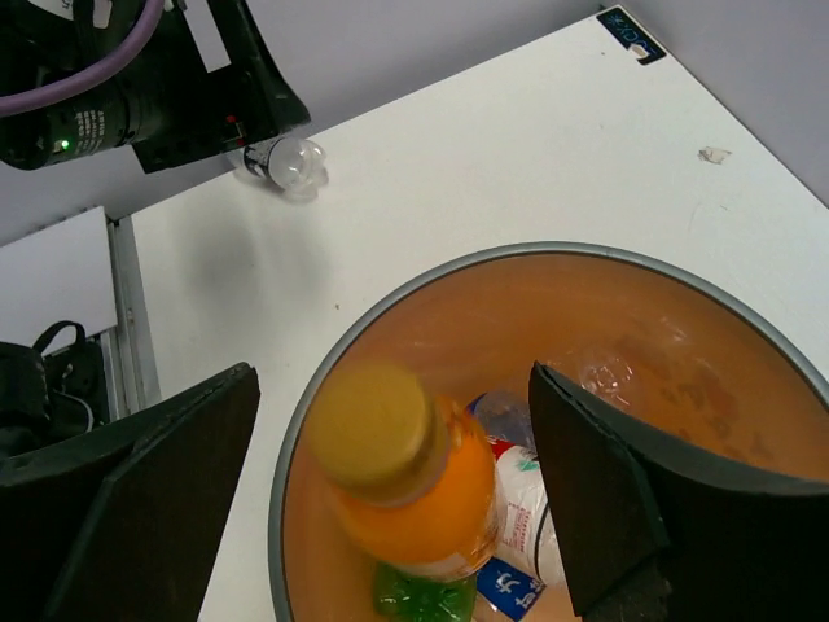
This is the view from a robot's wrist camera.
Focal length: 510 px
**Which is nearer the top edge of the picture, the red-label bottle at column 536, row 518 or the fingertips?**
the fingertips

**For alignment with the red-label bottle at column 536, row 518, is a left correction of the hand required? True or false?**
false

